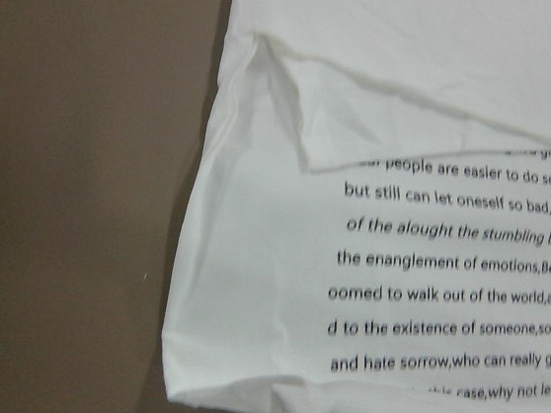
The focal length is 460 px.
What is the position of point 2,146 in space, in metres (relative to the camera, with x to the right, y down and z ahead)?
(-0.148, -0.032, 0.249)

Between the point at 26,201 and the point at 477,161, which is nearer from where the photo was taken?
the point at 26,201

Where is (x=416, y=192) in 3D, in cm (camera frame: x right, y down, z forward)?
(8.3, -0.8, 27.1)

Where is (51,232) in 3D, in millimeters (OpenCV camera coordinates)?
(-121, 14, 247)

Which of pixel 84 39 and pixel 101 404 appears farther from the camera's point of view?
pixel 84 39

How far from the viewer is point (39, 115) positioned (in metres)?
0.256

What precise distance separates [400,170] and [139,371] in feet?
0.613

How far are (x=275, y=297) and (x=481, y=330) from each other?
11.8cm

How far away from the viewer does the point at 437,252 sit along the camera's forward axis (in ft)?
0.870

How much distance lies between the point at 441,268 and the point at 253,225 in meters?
0.111

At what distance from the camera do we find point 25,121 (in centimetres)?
25.3

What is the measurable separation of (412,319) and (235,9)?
0.213 metres

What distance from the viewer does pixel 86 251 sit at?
0.818 feet

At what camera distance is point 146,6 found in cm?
27.7

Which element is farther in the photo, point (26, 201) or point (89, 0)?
point (89, 0)

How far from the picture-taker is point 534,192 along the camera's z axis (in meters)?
0.287

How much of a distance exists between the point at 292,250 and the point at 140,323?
0.092m

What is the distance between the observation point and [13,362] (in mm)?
236

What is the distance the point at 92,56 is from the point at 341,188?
162 mm

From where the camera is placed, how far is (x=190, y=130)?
0.881 feet

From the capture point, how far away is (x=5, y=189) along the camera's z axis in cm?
24.6
